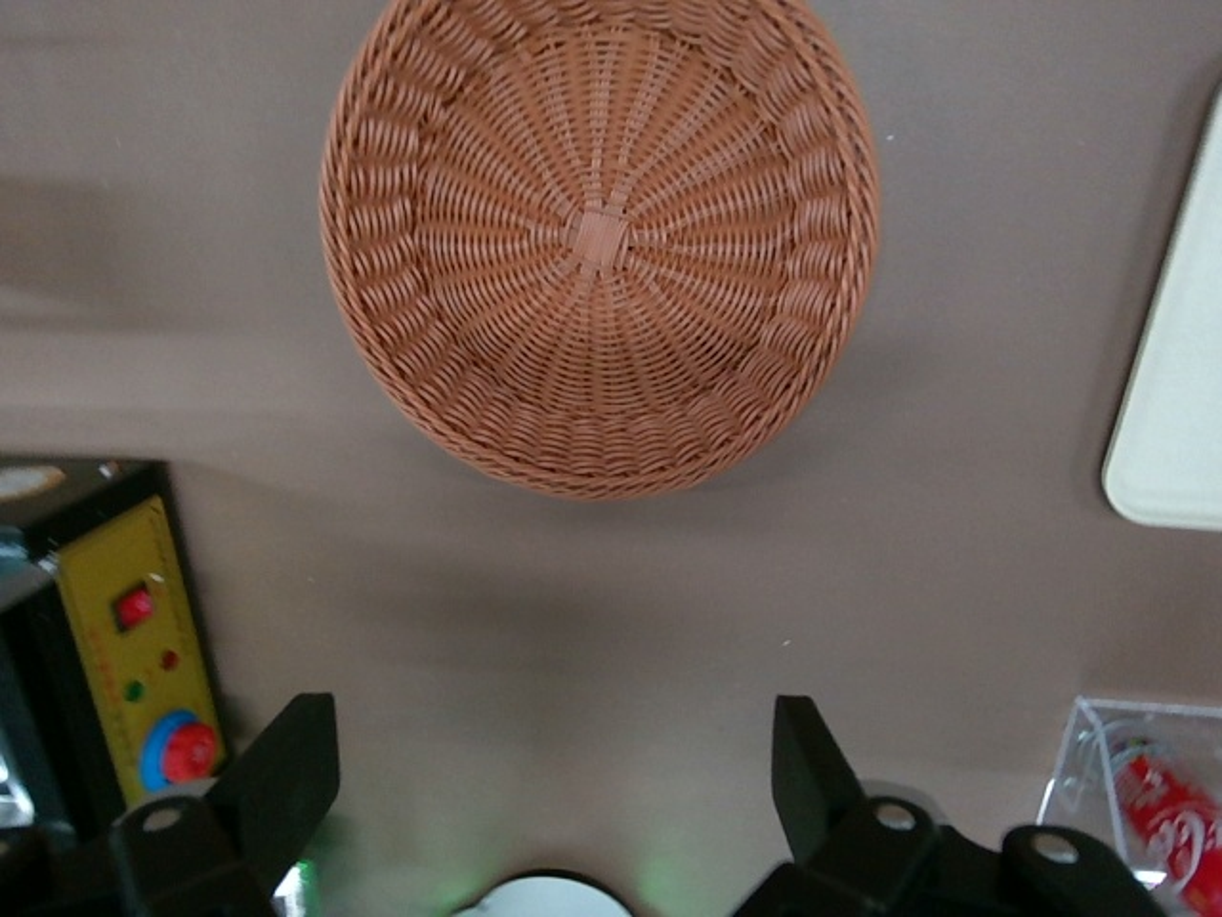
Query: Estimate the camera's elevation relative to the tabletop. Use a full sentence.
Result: The lens's height over the tabletop is 0.455 m.
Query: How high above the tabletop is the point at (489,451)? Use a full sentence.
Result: Measured up from the tabletop, the point at (489,451) is at 0.057 m.
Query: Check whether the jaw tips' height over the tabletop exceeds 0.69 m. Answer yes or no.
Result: No.
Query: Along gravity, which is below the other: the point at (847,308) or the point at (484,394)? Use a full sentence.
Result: Of the point at (847,308) and the point at (484,394), the point at (484,394) is lower.
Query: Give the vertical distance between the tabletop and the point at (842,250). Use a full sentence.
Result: The point at (842,250) is 0.048 m above the tabletop.
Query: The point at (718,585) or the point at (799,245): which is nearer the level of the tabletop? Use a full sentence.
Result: Of the point at (718,585) and the point at (799,245), the point at (718,585) is lower.
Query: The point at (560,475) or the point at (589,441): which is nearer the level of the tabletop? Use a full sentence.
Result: The one that's lower is the point at (589,441).
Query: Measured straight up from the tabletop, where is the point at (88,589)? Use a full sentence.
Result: Measured up from the tabletop, the point at (88,589) is at 0.098 m.
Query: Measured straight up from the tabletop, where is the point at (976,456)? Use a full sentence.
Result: Measured up from the tabletop, the point at (976,456) is at 0.000 m.
